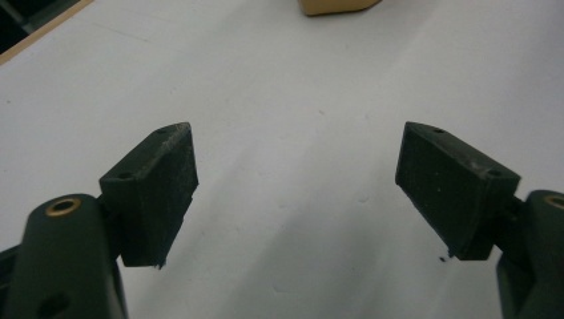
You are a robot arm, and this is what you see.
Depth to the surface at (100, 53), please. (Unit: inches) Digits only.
10.3
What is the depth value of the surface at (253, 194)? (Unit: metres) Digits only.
0.142
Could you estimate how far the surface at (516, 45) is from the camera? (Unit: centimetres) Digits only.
15.4
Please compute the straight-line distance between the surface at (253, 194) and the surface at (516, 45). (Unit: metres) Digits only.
0.161
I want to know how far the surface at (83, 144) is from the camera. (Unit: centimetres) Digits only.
19.6
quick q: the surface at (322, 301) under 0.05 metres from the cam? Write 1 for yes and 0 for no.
0
